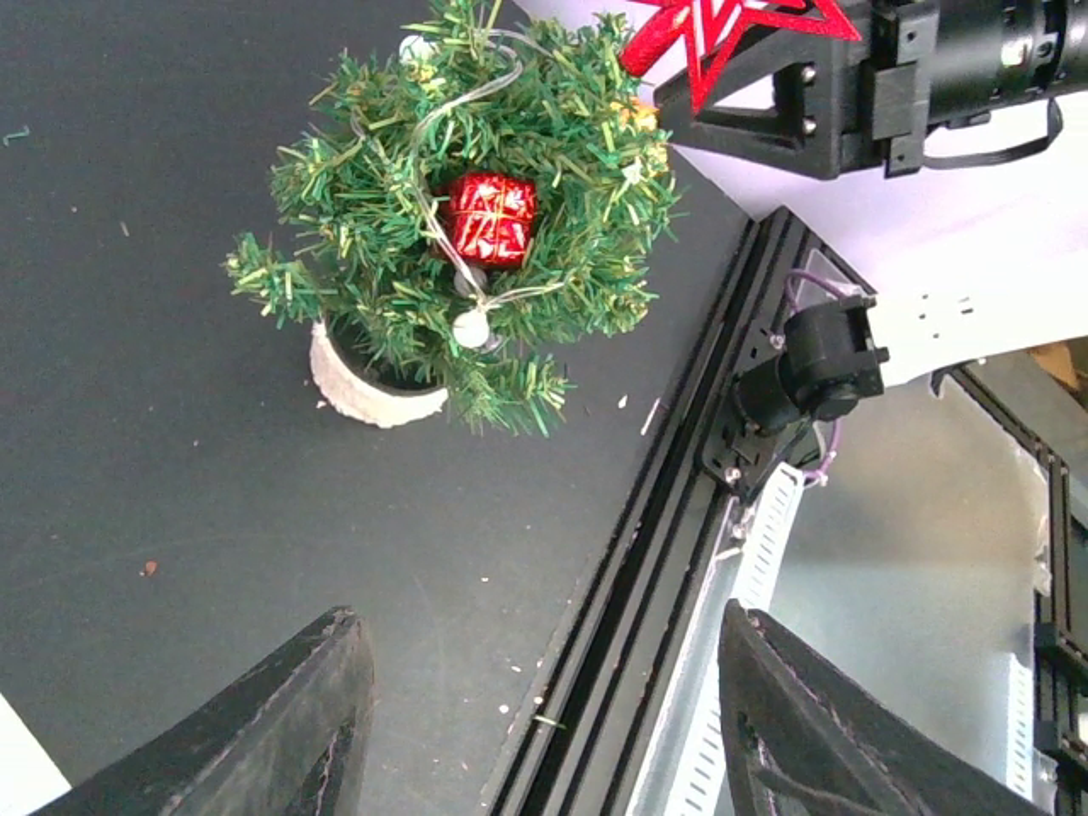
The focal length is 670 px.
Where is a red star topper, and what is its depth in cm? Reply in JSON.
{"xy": [655, 29], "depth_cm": 23.2}
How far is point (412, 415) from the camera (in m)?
0.448
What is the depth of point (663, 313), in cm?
64.6
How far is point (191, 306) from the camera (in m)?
0.427
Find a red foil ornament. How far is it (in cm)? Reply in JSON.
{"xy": [493, 204], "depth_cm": 26.9}
